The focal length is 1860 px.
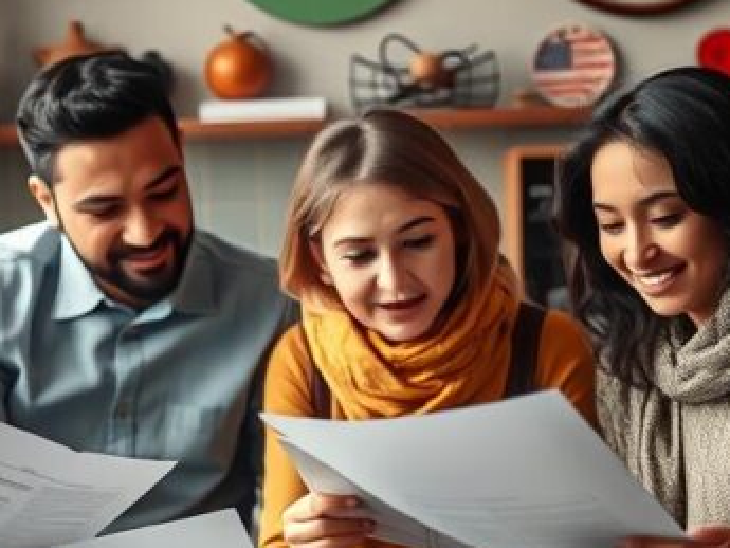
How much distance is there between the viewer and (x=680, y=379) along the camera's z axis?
7.49 feet

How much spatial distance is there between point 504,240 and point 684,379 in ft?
7.86

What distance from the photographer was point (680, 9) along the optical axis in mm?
4747

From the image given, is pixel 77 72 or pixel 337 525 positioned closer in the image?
pixel 337 525

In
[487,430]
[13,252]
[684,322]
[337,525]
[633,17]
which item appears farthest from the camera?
[633,17]

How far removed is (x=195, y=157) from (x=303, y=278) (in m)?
2.46

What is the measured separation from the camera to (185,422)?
8.90 ft

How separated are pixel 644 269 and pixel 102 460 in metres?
0.82

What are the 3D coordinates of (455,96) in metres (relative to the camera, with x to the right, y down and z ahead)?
(0.22, -0.44, 4.64)

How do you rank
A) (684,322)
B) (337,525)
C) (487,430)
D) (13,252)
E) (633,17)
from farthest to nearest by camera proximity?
1. (633,17)
2. (13,252)
3. (684,322)
4. (337,525)
5. (487,430)

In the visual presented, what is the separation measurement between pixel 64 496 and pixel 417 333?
68cm

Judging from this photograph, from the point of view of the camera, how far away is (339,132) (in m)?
2.40

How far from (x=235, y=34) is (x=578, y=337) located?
247cm

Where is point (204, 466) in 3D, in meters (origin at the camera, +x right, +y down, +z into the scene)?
(-0.23, 0.28, 2.70)

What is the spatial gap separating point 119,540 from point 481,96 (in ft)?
10.1

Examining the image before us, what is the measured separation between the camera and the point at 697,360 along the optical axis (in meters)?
2.25

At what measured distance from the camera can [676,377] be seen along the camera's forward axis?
7.53 feet

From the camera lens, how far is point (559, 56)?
186 inches

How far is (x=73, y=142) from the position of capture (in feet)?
8.68

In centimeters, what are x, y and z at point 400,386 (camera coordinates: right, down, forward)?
(4, 14, 232)

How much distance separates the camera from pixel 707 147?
2237 mm

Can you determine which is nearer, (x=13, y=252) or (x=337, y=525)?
(x=337, y=525)

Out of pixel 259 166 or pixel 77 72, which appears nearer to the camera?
pixel 77 72
